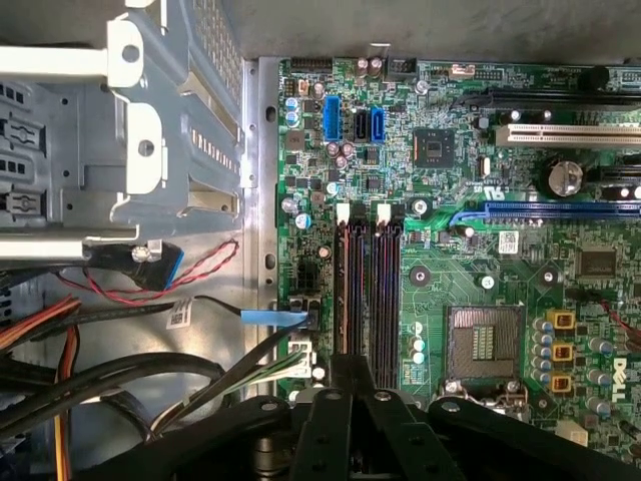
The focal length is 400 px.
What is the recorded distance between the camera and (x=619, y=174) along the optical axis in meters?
0.217

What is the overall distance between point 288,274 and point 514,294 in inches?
5.13

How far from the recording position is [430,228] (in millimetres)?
223

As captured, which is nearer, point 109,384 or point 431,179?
point 109,384

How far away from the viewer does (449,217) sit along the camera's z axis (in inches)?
8.79

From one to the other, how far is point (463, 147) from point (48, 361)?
27.2cm

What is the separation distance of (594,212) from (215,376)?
0.748ft

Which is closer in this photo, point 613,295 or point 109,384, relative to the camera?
point 109,384

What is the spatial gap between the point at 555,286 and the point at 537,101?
0.342ft

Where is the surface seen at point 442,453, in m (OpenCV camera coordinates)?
(0.025, 0.044, 0.082)

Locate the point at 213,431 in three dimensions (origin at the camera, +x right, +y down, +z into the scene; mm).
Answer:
(-26, 45, 94)

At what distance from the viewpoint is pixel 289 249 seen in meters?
0.221

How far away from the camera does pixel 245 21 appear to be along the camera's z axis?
18.4 cm

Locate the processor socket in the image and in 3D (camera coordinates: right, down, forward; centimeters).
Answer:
(483, 340), at (9.3, 5.5, 22.7)

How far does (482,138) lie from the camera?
0.726 feet

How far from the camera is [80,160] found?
22.7 centimetres

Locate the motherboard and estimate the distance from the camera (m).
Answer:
(451, 251), 0.224 m

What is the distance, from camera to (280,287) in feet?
0.727

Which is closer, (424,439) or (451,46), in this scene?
(424,439)
